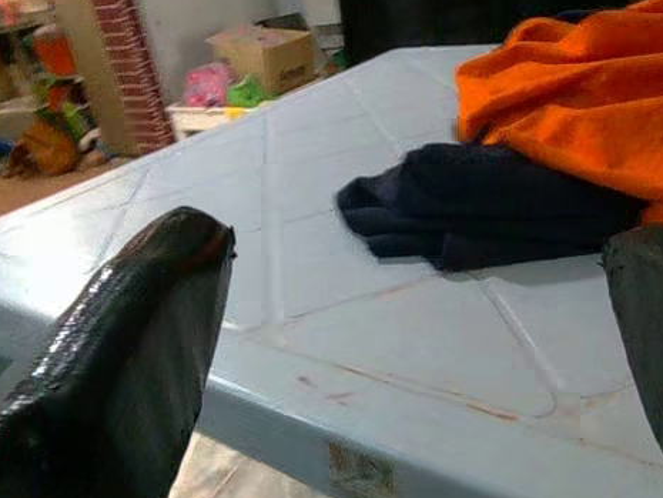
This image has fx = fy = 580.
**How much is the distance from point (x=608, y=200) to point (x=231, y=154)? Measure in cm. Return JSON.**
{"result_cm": 36.6}

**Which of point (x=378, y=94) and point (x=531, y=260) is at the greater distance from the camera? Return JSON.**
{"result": "point (x=378, y=94)"}

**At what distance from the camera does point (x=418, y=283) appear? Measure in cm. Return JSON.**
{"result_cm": 29.9}

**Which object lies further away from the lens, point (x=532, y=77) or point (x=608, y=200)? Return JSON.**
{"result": "point (x=532, y=77)"}

